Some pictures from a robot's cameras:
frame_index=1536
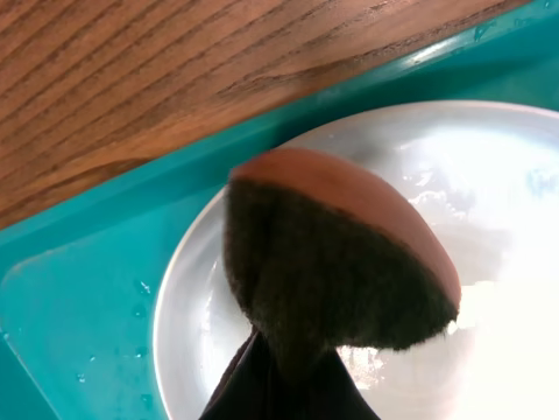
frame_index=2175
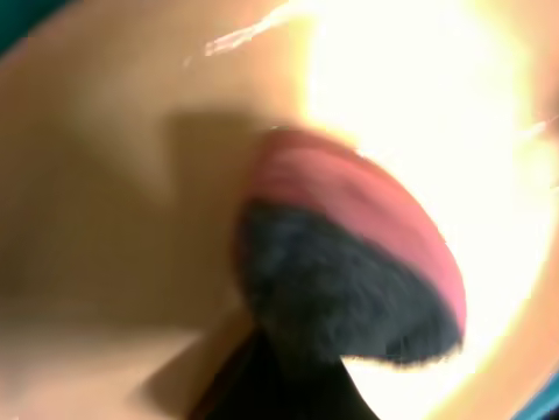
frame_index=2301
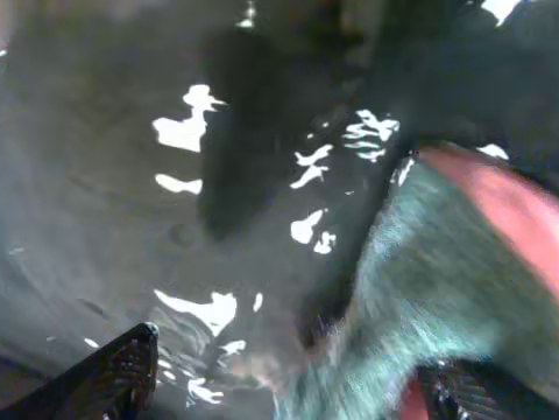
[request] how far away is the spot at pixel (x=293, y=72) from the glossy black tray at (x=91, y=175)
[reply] Just about 6.5 cm.
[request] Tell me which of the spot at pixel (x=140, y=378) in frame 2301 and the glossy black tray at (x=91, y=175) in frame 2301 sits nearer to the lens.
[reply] Closer: the spot at pixel (x=140, y=378) in frame 2301
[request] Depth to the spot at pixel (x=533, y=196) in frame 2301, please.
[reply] Maybe 6.9 cm.
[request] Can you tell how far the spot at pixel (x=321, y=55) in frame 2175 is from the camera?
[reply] Close to 7.3 cm.
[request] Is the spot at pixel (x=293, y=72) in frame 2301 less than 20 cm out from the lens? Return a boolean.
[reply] True
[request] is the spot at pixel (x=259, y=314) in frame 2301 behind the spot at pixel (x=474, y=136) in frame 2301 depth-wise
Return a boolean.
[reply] True
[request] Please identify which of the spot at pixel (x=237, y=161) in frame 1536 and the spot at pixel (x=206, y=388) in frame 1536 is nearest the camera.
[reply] The spot at pixel (x=237, y=161) in frame 1536 is closer.
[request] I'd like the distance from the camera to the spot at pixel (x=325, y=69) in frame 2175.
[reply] Roughly 7.4 cm.
